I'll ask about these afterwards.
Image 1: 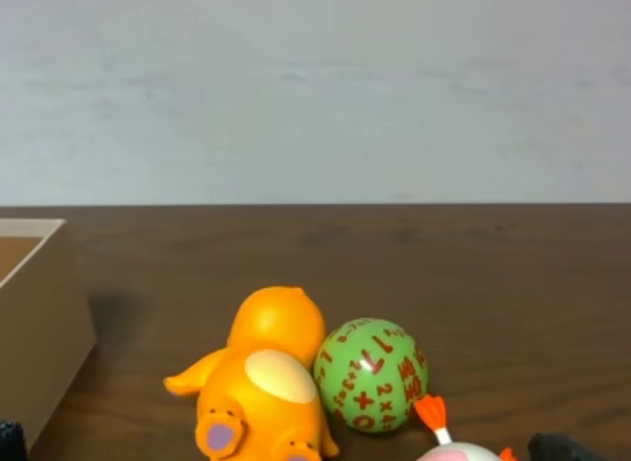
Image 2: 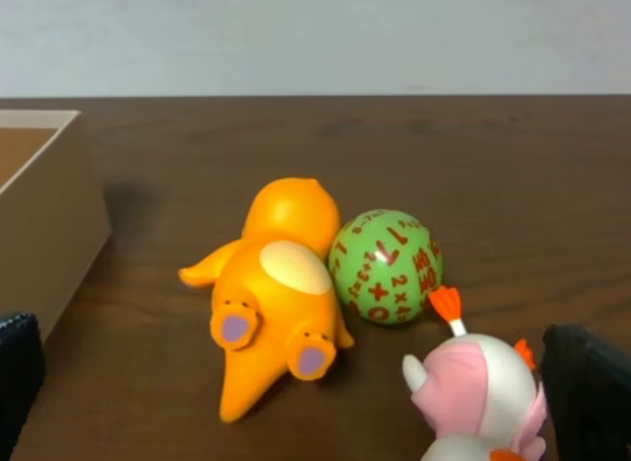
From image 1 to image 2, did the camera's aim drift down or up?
down

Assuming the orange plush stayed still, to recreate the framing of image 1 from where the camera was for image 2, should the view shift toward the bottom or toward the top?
toward the top

